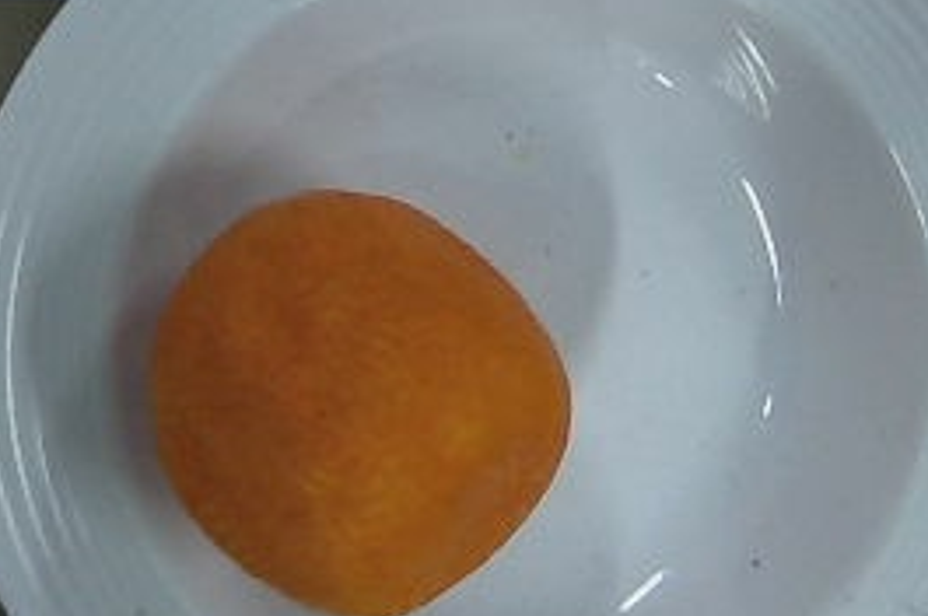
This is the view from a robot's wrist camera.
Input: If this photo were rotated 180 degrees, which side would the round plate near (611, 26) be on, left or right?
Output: left
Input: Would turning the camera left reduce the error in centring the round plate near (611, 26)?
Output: no
